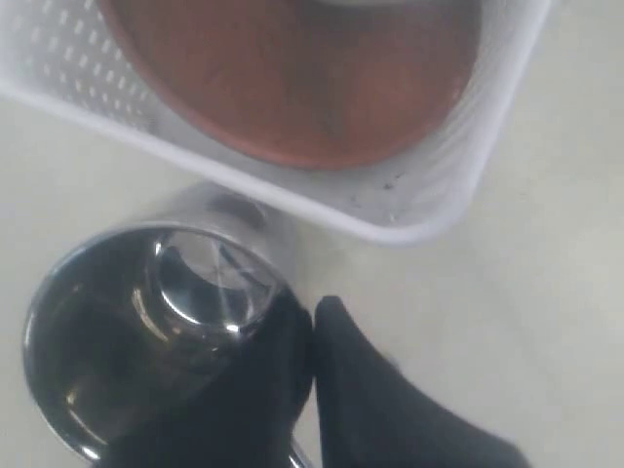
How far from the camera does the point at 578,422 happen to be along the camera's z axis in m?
0.197

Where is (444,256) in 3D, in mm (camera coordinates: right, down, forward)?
(59, 20, 213)

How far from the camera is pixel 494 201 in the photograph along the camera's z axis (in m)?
0.212

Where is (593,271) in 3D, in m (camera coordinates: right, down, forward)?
(0.119, 0.025, 0.203)

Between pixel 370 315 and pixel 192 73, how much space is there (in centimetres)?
12.5

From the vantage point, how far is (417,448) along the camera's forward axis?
0.181 ft

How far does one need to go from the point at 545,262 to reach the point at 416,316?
5.9cm

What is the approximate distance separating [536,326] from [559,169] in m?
0.068

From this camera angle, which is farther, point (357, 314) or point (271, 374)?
point (357, 314)

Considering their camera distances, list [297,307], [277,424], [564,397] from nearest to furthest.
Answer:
1. [277,424]
2. [297,307]
3. [564,397]

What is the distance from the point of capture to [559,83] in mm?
215

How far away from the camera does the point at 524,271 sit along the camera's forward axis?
207 millimetres

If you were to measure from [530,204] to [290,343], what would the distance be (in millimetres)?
158

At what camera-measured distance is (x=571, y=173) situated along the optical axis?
0.209 metres

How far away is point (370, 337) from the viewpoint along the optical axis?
0.213 m

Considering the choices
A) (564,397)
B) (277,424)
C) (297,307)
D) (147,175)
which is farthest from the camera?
(147,175)

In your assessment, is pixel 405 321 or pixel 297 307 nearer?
pixel 297 307

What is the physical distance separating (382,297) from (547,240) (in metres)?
0.074

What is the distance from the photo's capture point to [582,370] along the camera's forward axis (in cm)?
19.9

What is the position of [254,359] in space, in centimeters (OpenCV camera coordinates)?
(-1.0, 2.6, 8.4)

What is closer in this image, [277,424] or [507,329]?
[277,424]

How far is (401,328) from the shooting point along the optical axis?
21.1 cm

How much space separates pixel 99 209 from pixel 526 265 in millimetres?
203
